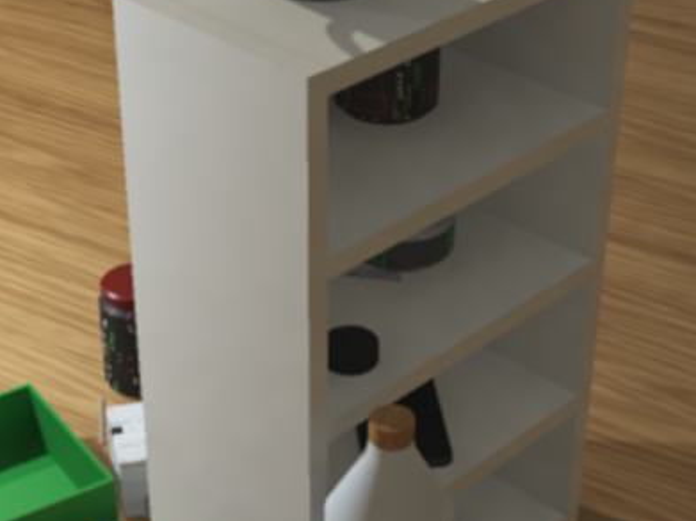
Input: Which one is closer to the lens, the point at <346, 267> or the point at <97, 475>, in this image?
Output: the point at <346, 267>
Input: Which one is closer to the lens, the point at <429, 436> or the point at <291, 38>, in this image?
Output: the point at <291, 38>
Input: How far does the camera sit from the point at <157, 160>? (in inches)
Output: 44.2 inches
